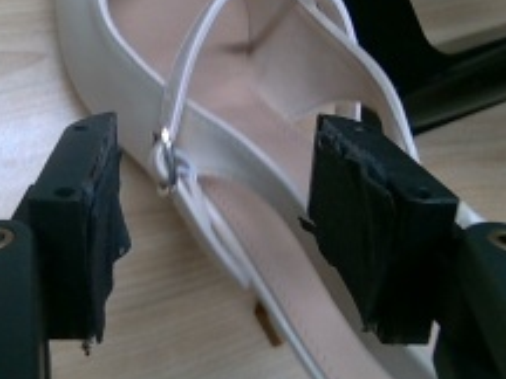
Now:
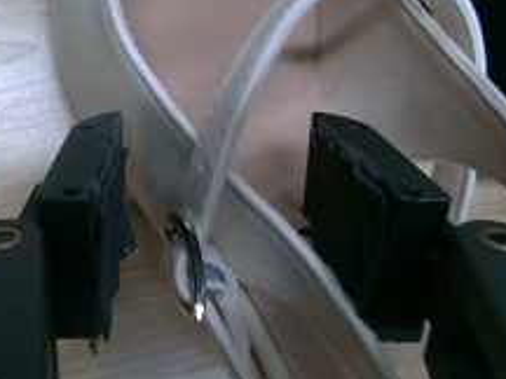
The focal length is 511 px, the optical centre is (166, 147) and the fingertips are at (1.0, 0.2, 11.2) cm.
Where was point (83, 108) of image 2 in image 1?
[86, 97]
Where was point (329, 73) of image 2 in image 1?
[260, 60]
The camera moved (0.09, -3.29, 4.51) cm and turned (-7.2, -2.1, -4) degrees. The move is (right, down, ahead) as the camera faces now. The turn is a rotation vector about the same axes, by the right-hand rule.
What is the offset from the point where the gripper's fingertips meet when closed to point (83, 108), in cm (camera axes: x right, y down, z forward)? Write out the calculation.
Match in image 1: (86, 97)
Lens distortion: small
With the camera's turn undone = (86, 97) rotated by (7.2, 2.1, 4) degrees = (110, 27)
Parallax in y = 27 - 108 = -81 px
Pixels from centre = 27 - 147 = -120 px
Depth = (focal length * move down - pixels from centre * move ahead) / parallax = (511 * (-3.29) - (-120) * 4.51) / (-81) = (-1681.19 - (-541.2)) / (-81) = -1139.99 / (-81) = 14.1 cm
Right of the camera = (x - centre x) * depth / focal length = (83 - 166) * 14.1 / 511 = -2.3 cm
Down from the camera = (y - centre y) * depth / focal length = (108 - 147) * 14.1 / 511 = -1.1 cm
From the fingertips = (right, down, depth) - fingertips = (-2.3, -1.1, 14.1) - (1.0, 0.2, 11.2) = (-3.3, -1.3, 2.9) cm
If I closed now, would that point be between the fingertips? no
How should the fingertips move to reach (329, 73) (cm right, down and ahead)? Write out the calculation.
Match in image 1: (260, 60)
Lens distortion: small
With the camera's turn undone = (260, 60) rotated by (7.2, 2.1, 4) degrees = (291, -1)
Parallax in y = -1 - 73 = -74 px
Pixels from centre = -1 - 147 = -148 px
Depth = (focal length * move down - pixels from centre * move ahead) / parallax = (511 * (-3.29) - (-148) * 4.51) / (-74) = (-1681.19 - (-667.48)) / (-74) = -1013.71 / (-74) = 13.7 cm
Right of the camera = (x - centre x) * depth / focal length = (329 - 166) * 13.7 / 511 = 4.4 cm
Down from the camera = (y - centre y) * depth / focal length = (73 - 147) * 13.7 / 511 = -2.0 cm
From the fingertips = (right, down, depth) - fingertips = (4.4, -2.0, 13.7) - (1.0, 0.2, 11.2) = (3.4, -2.2, 2.5) cm
If I closed now, would that point be between the fingertips? no
